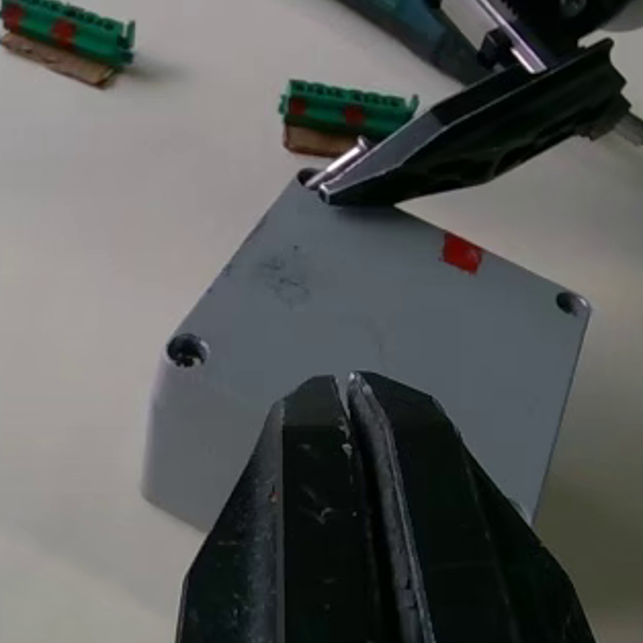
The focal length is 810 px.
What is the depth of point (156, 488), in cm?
18.8
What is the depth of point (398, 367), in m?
0.15
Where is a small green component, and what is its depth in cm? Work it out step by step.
Pixel: (39, 17)
Edge pixels: (0, 5), (131, 46)
Size in pixels = √((131 - 0)² + (46 - 5)²) = 137 px
Physical size ≈ 4.8 cm
Depth = focal length × physical size / size in pixels = 810 × 4.8 / 137 = 28.4 cm
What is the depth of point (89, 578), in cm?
18.3
